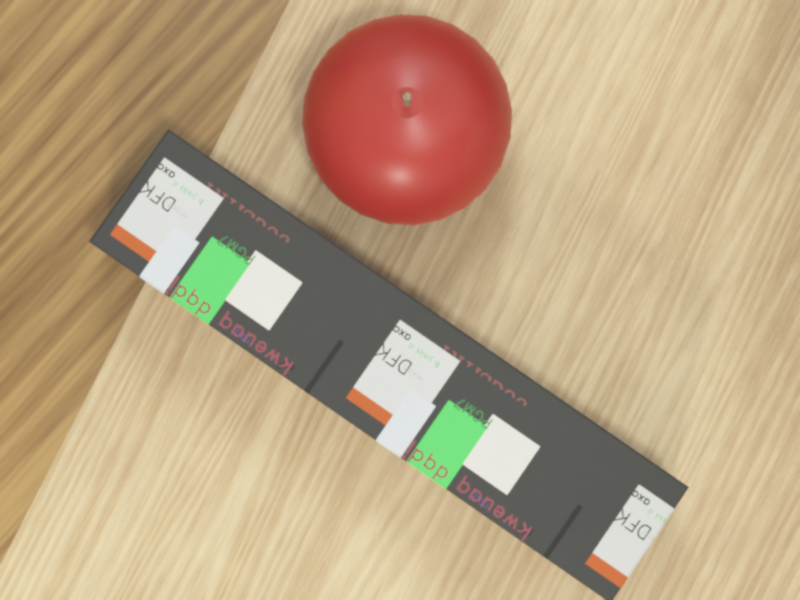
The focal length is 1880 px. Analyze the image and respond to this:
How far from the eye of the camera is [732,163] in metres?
0.645

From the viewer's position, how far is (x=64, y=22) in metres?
0.650

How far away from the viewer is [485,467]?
59.9 cm

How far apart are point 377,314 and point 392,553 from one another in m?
0.087

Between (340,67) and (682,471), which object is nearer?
(340,67)

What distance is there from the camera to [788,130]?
0.646m

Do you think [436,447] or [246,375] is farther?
[246,375]

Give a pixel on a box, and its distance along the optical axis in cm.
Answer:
(389, 365), 60.2 cm

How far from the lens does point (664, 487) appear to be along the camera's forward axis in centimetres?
59.8

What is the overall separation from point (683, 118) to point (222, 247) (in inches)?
6.55

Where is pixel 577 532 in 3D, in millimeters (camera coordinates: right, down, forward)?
(56, 74, 597)

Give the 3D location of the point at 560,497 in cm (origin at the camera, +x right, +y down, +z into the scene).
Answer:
(5.1, 6.3, 59.8)

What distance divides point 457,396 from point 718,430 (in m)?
0.098

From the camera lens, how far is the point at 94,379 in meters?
0.641

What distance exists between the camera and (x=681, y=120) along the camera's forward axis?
64.6 centimetres

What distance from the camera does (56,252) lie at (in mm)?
644

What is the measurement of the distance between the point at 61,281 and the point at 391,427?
130mm
